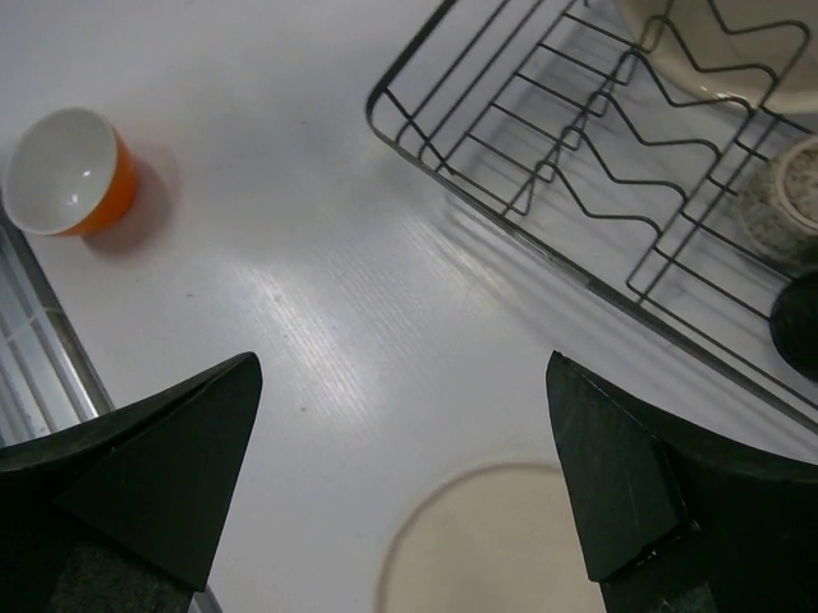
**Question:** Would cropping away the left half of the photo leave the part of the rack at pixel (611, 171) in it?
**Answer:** yes

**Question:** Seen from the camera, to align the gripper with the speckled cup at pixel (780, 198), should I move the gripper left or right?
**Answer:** right

